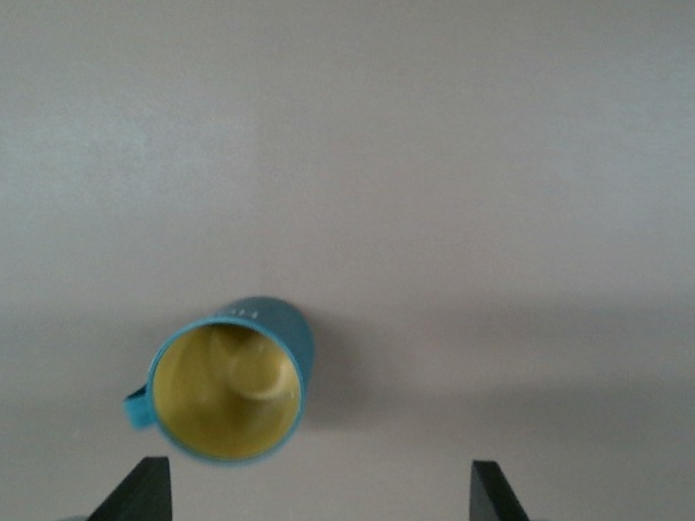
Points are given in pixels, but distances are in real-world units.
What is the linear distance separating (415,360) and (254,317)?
0.411 ft

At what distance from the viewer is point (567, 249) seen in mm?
351

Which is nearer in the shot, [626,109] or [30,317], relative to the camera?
[626,109]

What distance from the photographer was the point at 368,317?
36.1cm

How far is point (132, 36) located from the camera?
34.9 centimetres

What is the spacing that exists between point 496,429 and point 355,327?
0.127 m

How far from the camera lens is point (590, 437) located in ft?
1.192

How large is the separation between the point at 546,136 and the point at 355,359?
0.200 metres

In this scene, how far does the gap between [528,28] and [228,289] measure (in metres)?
0.266

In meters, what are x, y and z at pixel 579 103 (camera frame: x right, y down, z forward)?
(0.154, -0.104, 0.342)

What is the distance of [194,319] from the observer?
36.6cm

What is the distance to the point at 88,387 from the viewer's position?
1.225 feet

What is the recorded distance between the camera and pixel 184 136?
1.160 ft

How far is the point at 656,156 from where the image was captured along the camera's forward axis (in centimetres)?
34.3

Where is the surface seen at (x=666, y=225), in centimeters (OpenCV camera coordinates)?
(21.8, -2.4, 34.7)

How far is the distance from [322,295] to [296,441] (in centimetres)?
11.1

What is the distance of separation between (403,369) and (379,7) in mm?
244

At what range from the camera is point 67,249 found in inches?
14.34

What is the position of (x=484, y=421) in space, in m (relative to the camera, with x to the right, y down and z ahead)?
(0.099, 0.117, 0.365)

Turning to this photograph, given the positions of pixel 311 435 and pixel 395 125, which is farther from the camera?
pixel 311 435
